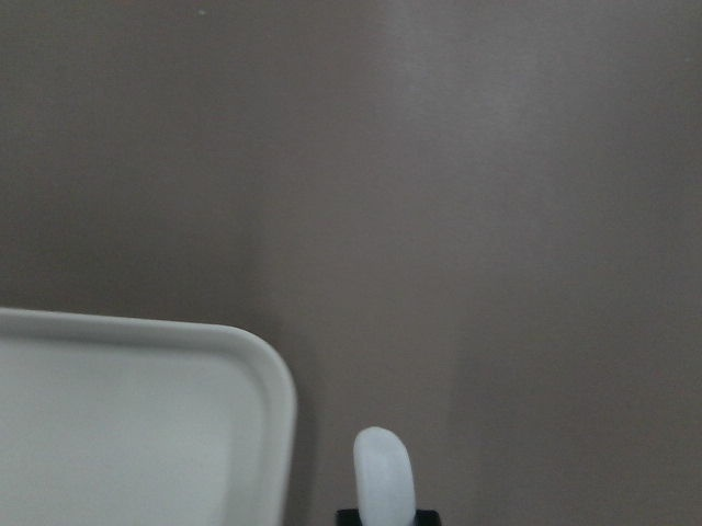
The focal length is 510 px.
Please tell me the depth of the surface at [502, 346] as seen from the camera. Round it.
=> 24 centimetres.
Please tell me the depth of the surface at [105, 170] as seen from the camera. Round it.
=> 22 centimetres.
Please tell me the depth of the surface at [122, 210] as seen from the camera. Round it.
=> 22 centimetres.
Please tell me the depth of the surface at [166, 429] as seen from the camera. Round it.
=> 20 centimetres.
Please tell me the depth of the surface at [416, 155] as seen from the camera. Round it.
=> 26 centimetres.
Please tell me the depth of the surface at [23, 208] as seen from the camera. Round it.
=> 21 centimetres.
